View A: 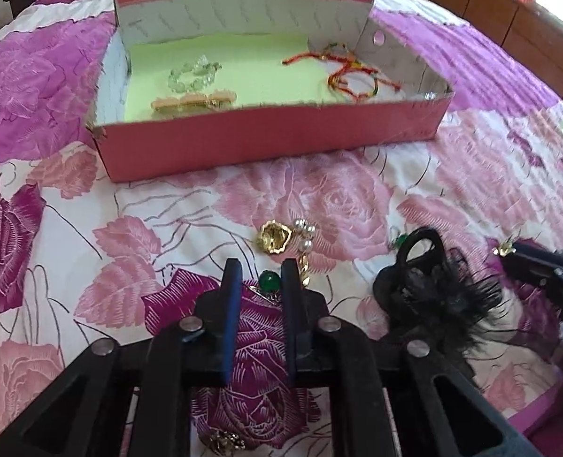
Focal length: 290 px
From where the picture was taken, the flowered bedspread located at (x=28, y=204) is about 5 inches away.
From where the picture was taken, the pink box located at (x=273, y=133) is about 6 inches away.
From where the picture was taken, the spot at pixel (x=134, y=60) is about 9 inches away.
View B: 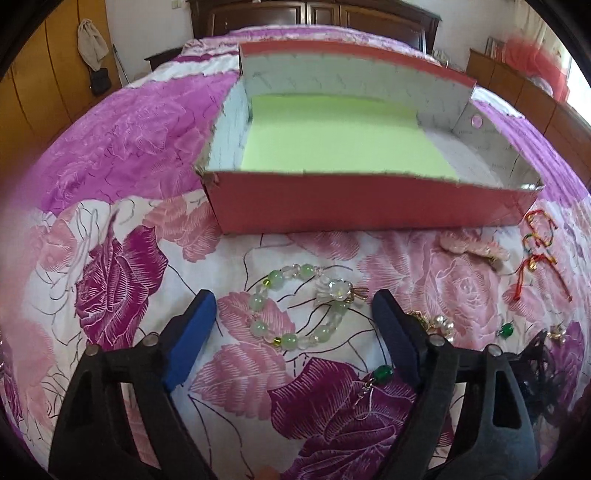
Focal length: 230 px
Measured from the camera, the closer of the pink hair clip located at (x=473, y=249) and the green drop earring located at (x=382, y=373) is the green drop earring.
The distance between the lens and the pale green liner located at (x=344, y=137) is 8 inches.
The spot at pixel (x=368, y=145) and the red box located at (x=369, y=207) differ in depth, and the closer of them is the red box located at (x=369, y=207).
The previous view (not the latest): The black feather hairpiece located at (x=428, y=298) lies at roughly 5 inches from the camera.
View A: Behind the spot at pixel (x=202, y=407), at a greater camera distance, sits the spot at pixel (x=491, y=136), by 6 inches.
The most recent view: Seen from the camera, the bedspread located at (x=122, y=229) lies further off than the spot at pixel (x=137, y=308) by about 1 inch.
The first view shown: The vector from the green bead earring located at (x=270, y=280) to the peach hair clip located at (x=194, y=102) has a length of 6 inches.
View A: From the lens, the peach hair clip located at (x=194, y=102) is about 8 inches away.
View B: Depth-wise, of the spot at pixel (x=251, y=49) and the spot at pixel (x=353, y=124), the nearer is the spot at pixel (x=251, y=49).
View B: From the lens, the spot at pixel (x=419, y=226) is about 5 inches away.
